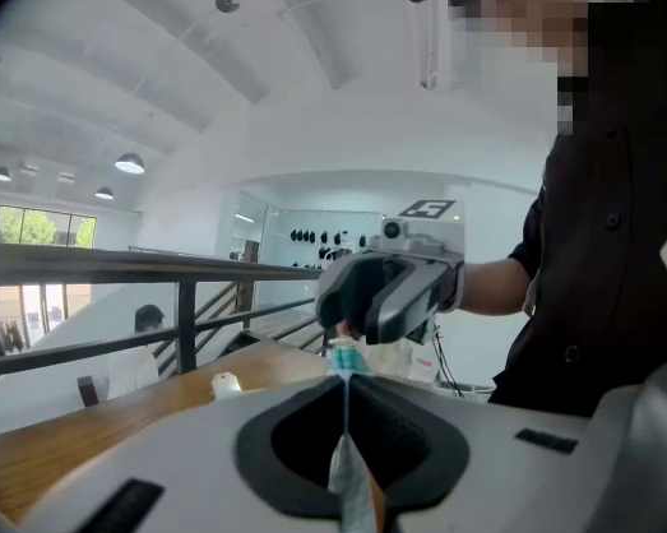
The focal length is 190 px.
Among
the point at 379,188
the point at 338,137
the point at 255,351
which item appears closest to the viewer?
the point at 255,351

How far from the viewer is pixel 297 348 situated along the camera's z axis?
2.176 feet

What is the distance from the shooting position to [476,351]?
61.75 inches

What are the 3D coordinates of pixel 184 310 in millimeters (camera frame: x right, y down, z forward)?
(-473, 132, 513)

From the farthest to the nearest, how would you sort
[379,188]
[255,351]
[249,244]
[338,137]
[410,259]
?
[379,188] → [249,244] → [338,137] → [255,351] → [410,259]

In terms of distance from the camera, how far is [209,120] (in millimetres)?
3080

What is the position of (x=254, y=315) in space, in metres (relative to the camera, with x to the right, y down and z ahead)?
(-0.371, 0.226, 0.843)

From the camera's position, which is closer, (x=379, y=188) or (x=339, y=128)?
(x=339, y=128)

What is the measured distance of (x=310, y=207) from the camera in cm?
430.8

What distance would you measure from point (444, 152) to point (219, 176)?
3.230 meters

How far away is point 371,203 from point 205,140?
361.0 cm

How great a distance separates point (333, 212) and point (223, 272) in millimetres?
3810

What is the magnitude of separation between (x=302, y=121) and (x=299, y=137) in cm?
26.9

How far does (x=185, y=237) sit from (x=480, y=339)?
4978mm

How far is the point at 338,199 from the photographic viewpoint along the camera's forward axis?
13.351 ft

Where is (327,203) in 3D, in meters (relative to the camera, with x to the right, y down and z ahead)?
(-0.146, -1.403, 4.166)

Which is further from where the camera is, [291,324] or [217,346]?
[291,324]

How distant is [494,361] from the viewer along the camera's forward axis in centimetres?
149.4

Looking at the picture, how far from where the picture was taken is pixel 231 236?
11.245ft

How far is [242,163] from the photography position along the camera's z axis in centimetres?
262.1

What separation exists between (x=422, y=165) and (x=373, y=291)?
6.993 ft

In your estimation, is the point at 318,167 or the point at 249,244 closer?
the point at 318,167

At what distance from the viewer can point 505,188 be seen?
152.1 cm
